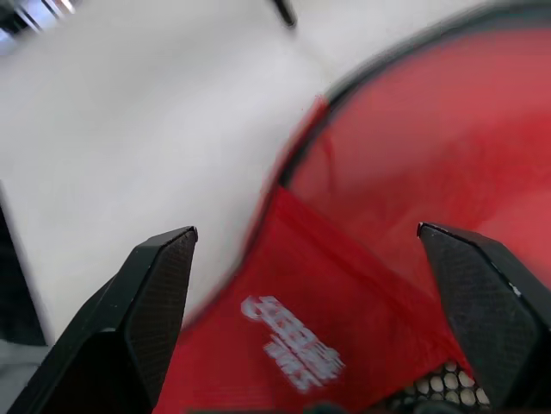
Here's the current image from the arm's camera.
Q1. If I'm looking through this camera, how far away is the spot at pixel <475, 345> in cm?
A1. approximately 7.5 centimetres

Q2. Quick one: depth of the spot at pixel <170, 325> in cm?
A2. approximately 7.9 centimetres

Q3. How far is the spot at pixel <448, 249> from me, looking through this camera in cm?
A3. approximately 8.8 centimetres

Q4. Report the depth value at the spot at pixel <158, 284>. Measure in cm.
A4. approximately 7.2 centimetres

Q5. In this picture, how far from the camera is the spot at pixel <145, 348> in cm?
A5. approximately 6.5 centimetres

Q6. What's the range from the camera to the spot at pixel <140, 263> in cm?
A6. approximately 7.3 centimetres

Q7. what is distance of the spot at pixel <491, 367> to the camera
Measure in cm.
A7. approximately 7.0 centimetres

